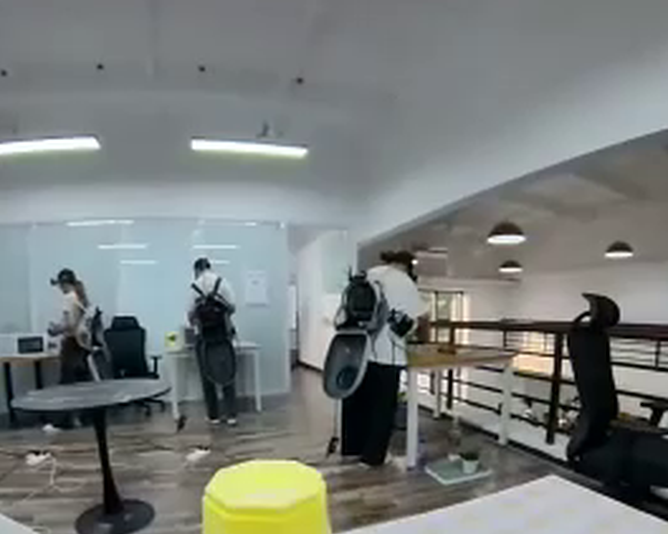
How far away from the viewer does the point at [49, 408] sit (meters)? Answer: Approximately 1.30 m.
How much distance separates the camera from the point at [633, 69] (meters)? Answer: Approximately 1.99 m.
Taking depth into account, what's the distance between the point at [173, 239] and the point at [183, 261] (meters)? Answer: Approximately 0.31 m.
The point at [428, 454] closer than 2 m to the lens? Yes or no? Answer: No.
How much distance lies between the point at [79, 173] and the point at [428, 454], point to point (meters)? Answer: Approximately 4.90 m.
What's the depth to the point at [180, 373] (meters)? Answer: Approximately 4.15 m.
